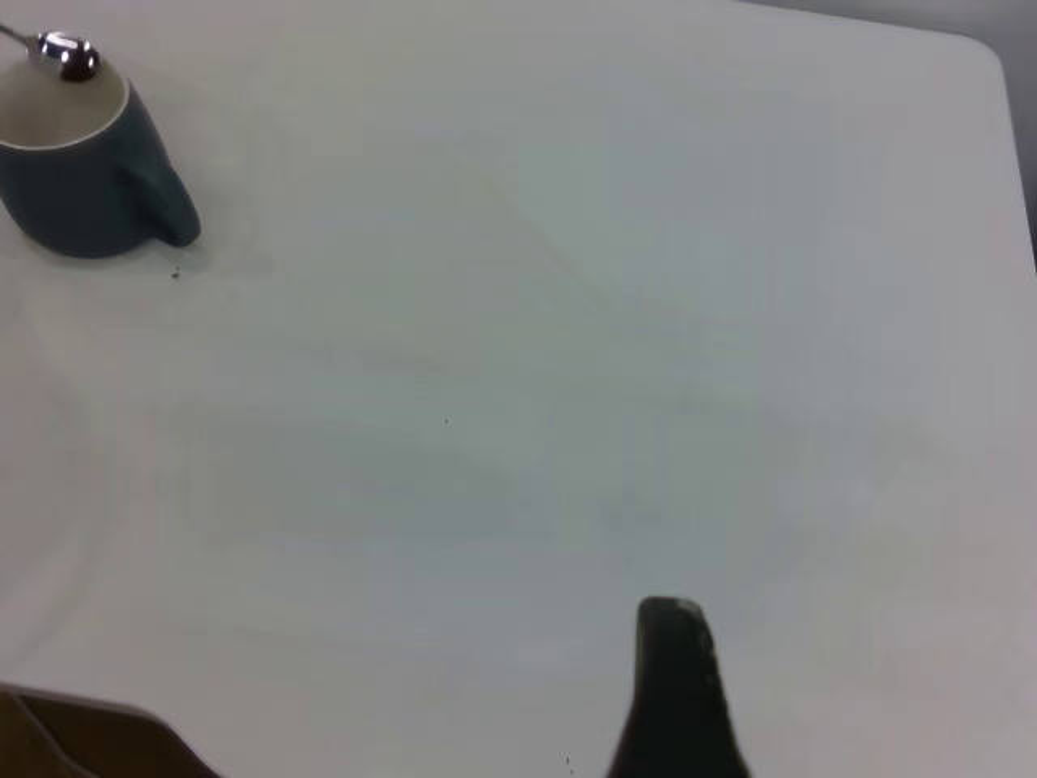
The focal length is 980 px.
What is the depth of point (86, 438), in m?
0.522
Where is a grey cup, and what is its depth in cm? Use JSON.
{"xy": [72, 187], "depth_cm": 52.7}
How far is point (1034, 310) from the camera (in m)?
0.598
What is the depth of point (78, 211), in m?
0.543
